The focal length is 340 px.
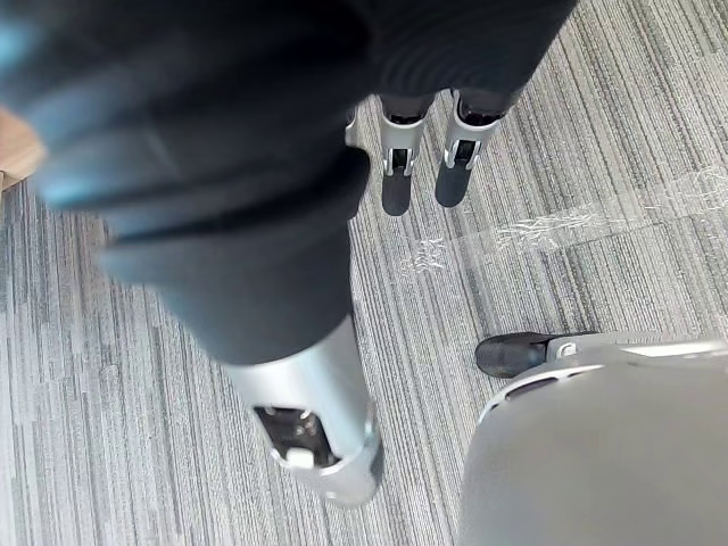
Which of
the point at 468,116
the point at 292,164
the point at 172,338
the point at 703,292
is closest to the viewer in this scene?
the point at 292,164

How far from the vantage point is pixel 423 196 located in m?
0.595

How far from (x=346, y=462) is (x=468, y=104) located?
11.8cm

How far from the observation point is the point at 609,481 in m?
0.119

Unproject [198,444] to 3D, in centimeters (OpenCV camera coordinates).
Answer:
(-32.1, 32.8, 71.2)

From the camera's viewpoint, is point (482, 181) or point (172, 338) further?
point (172, 338)

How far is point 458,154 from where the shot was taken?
15.7 cm

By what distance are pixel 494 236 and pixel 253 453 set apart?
59.4cm

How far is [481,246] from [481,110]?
46.4 cm

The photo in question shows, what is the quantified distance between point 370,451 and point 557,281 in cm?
52.8

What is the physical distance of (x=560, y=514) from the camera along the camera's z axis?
0.385ft

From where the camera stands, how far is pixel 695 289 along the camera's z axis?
0.462 metres

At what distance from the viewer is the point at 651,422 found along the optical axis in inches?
5.16

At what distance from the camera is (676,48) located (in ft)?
1.614

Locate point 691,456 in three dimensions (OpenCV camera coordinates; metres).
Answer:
(0.110, 0.056, 0.111)

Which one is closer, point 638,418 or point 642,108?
point 638,418

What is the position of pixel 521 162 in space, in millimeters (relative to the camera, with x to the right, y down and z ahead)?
(264, -194, 548)

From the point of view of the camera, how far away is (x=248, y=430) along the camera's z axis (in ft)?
2.224

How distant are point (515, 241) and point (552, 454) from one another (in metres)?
0.455

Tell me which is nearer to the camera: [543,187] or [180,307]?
[180,307]

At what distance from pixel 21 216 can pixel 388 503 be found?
122.9 centimetres

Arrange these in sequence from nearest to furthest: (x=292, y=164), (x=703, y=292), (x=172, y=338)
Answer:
(x=292, y=164) < (x=703, y=292) < (x=172, y=338)

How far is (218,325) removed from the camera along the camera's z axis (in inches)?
2.19
